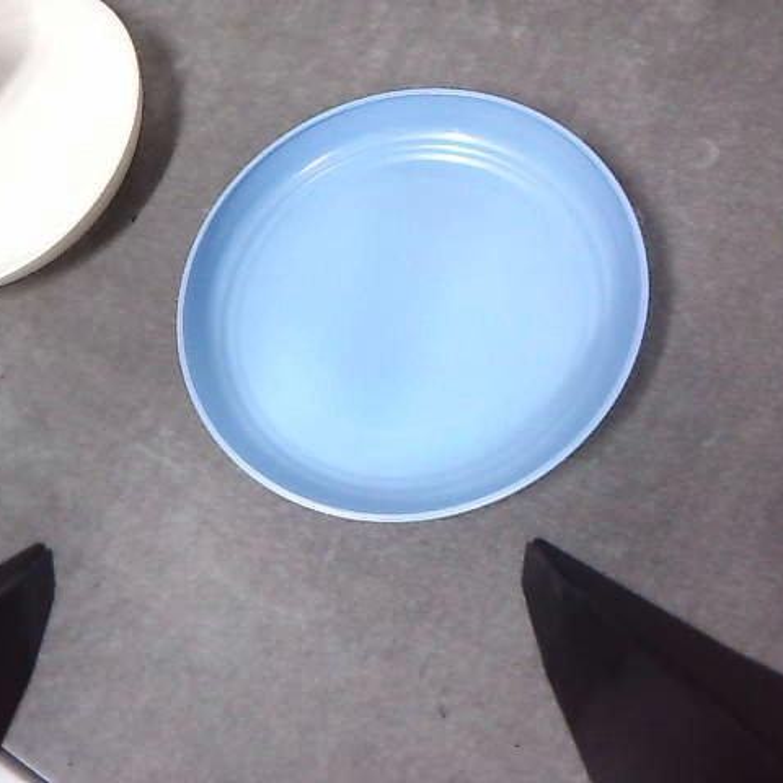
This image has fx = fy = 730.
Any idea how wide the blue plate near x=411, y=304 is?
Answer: It's about 7.7 inches across.
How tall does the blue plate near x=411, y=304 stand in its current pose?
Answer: It stands 1.0 inches high.
